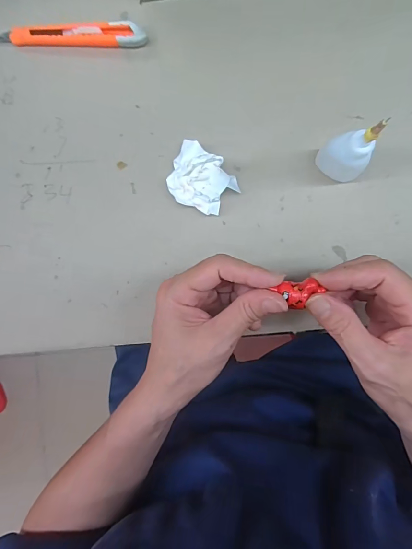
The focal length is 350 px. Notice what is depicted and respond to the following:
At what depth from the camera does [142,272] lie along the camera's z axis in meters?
0.306

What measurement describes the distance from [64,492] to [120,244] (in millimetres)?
210

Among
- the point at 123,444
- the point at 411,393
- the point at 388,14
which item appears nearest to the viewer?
the point at 411,393

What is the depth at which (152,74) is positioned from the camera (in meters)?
0.311

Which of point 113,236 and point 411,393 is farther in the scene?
point 113,236

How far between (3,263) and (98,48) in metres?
0.208

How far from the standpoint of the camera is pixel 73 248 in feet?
1.040

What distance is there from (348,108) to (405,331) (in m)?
0.189

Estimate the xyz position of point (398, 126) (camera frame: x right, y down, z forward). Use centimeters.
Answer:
(15.7, -12.0, 28.5)

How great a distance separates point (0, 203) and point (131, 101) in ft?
0.486

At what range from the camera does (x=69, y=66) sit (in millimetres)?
317

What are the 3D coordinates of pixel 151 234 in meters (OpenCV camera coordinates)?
(-0.047, -0.035, 0.306)

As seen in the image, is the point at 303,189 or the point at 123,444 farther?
the point at 303,189

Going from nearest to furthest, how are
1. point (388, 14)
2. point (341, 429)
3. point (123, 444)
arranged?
point (123, 444) → point (388, 14) → point (341, 429)

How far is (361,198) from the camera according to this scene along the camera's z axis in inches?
11.32

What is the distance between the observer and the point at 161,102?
1.019 ft

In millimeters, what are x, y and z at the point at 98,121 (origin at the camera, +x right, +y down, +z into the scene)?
(-95, -136, 315)

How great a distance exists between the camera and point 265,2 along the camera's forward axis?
11.88 inches

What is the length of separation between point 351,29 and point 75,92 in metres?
0.240

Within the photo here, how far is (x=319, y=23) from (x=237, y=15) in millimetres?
70

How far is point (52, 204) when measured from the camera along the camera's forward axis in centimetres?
31.7

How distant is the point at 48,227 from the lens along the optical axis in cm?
31.7
